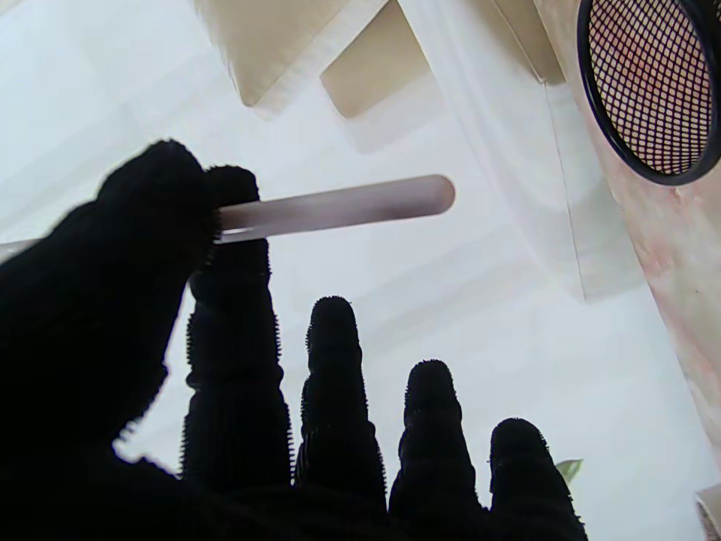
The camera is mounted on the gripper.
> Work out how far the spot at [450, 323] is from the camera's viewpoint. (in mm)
535 mm
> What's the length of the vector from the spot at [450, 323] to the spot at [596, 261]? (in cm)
18.0 cm
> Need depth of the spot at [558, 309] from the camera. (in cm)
51.5 cm
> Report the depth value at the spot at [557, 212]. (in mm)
500 mm
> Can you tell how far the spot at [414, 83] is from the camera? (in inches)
19.4 in
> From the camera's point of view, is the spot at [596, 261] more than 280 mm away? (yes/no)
yes
